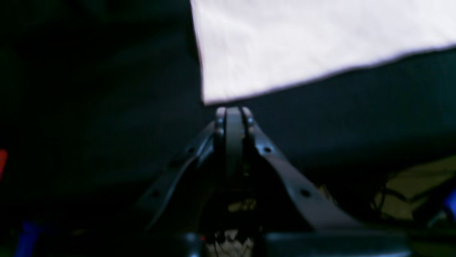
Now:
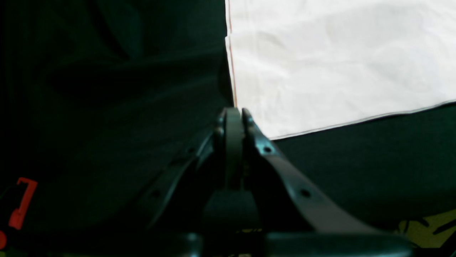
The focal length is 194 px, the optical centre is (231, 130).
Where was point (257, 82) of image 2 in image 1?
[223, 40]
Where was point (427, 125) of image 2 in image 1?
[386, 74]
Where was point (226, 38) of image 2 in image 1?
out of view
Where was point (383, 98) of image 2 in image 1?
[346, 50]
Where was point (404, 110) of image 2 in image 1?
[366, 61]
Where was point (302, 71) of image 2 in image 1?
[269, 28]
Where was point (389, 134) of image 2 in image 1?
[351, 85]
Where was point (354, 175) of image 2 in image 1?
[316, 126]
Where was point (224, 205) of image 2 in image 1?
hidden
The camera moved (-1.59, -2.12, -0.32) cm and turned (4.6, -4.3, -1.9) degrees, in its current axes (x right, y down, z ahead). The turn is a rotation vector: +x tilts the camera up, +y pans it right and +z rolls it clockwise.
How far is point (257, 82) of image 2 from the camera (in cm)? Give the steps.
In image 1: (223, 40)
Lens distortion: small
Without the rotation = (223, 40) rotated by (-4.6, 4.3, 1.9) degrees = (240, 58)
Shift in y = 58 − 82 = -24 px
Pixels from centre = 58 − 130 = -72 px
Depth = (focal length × move down − pixels from centre × move ahead) / shift = (194 × (-2.12) − (-72) × (-0.32)) / (-24) = (-411.28 − 23.04) / (-24) = -434.32 / (-24) = 18.1 cm
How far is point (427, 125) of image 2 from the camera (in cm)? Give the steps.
In image 1: (386, 74)
Lens distortion: small
Without the rotation = (386, 74) rotated by (-4.6, 4.3, 1.9) degrees = (410, 93)
Shift in y = 93 − 125 = -32 px
Pixels from centre = 93 − 130 = -37 px
Depth = (focal length × move down − pixels from centre × move ahead) / shift = (194 × (-2.12) − (-37) × (-0.32)) / (-32) = (-411.28 − 11.84) / (-32) = -423.12 / (-32) = 13.2 cm
